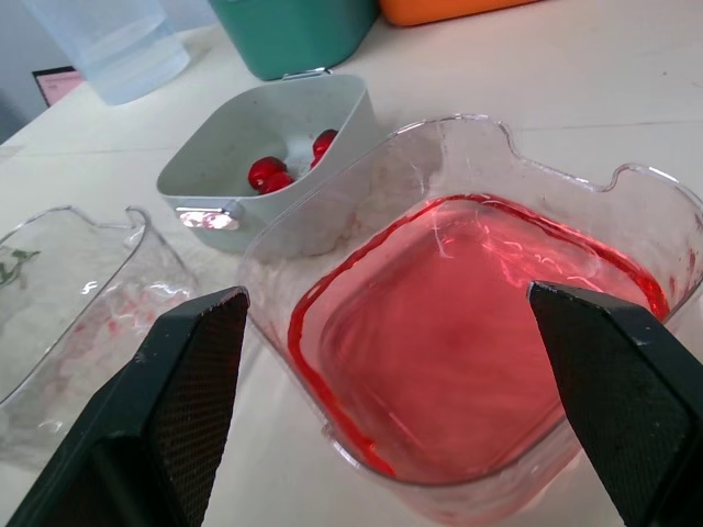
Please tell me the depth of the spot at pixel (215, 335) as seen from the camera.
roughly 0.08 m
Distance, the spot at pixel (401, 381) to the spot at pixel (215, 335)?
roughly 0.14 m
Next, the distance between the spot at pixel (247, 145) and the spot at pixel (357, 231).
roughly 0.17 m
